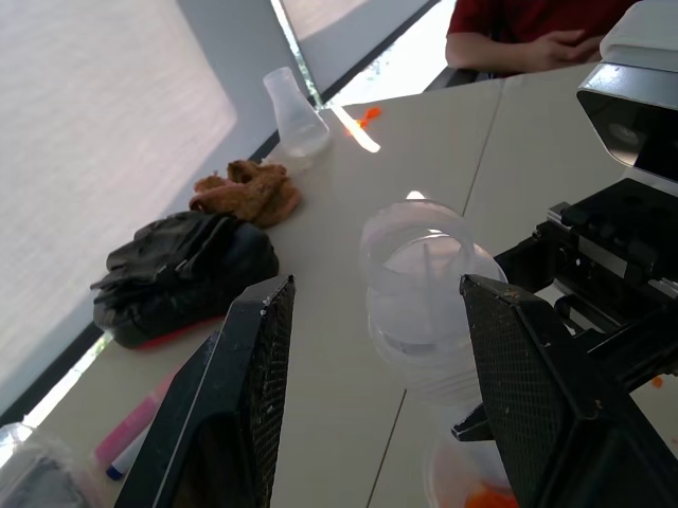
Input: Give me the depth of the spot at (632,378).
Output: It's roughly 11.7 cm from the lens.
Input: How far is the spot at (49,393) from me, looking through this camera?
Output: I'd say 62.6 cm.
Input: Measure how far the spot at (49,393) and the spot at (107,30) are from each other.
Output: approx 59.8 cm
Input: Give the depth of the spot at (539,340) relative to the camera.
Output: 7.0 cm.
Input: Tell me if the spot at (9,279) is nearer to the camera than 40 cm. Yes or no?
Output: no
